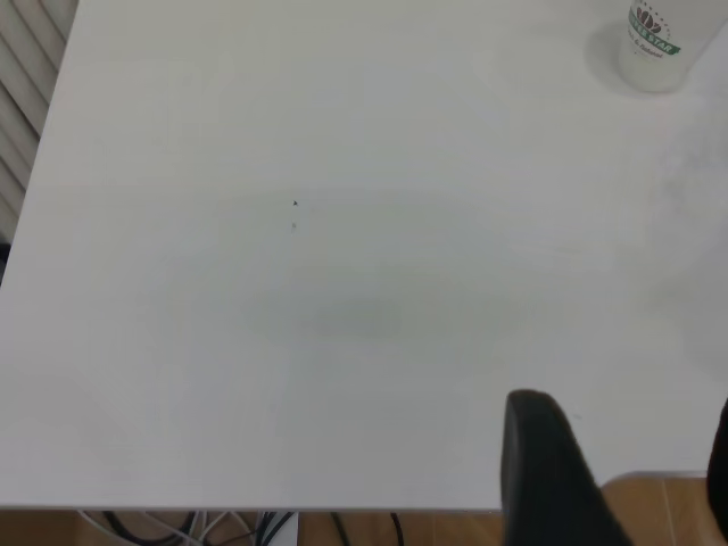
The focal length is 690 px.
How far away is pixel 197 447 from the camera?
0.492 m

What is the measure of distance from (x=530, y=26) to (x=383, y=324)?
320mm

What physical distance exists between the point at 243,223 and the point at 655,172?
13.33 inches

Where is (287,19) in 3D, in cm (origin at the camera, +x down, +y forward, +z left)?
(-24.3, 65.1, 7.9)

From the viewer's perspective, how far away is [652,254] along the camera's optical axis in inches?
21.45

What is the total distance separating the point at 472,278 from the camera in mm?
541

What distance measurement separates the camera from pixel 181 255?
0.554 meters

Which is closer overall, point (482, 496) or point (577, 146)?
point (482, 496)

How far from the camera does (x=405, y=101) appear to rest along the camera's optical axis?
2.004 feet

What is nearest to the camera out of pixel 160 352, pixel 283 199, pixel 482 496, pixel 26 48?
pixel 482 496

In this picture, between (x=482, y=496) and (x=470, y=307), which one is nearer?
(x=482, y=496)

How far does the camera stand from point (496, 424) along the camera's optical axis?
1.620ft

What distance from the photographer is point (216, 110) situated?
0.611 meters

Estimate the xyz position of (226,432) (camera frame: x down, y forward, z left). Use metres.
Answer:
(0.108, 0.496, 0.103)

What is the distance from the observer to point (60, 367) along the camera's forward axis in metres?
0.518

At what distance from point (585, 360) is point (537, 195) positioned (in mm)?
142

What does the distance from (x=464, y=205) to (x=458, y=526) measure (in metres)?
1.028

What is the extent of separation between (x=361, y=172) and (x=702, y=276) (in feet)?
0.916

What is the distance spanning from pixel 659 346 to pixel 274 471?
29.1 centimetres

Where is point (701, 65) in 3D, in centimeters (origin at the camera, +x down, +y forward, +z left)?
(-19.0, 61.8, -28.9)

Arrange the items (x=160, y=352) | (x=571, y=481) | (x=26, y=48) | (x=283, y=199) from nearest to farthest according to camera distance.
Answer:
(x=571, y=481) → (x=160, y=352) → (x=283, y=199) → (x=26, y=48)

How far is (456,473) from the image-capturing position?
1.578 ft
